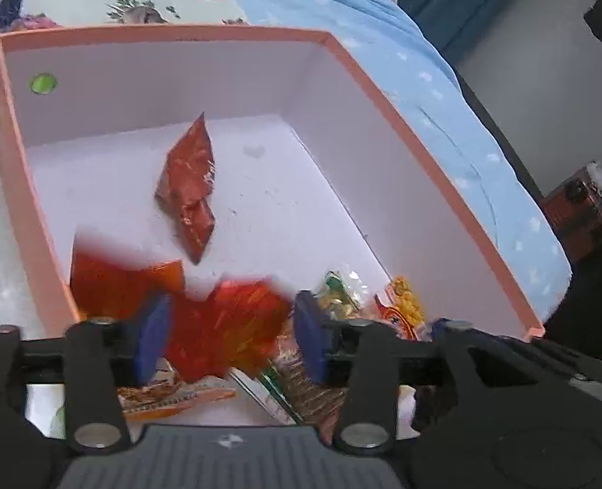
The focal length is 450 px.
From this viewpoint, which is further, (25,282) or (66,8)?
(66,8)

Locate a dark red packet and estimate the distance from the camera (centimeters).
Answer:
(191, 185), 33.5 centimeters

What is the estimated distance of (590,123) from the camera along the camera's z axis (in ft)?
5.909

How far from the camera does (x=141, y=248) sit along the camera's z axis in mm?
328

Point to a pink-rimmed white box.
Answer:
[378,101]

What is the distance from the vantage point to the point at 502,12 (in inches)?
75.74

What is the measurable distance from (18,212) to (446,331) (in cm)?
24.5

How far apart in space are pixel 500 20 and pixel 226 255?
87.80 inches

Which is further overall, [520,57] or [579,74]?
[520,57]

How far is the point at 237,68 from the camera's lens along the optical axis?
380mm

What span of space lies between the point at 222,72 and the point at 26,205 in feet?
0.750

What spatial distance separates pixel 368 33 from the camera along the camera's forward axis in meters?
0.714

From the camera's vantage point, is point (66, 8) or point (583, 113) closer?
point (66, 8)

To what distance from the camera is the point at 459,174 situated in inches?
24.73

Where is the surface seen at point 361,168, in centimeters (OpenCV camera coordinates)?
(5.8, -7.2, 42.9)

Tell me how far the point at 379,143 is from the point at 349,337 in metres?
0.322

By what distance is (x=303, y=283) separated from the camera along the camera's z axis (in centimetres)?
39.0

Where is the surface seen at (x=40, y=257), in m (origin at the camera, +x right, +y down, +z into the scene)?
(-0.129, 0.009, 0.200)

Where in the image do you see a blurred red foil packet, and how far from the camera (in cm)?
[228, 330], 15.5 cm

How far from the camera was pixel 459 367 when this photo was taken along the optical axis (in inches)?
3.36
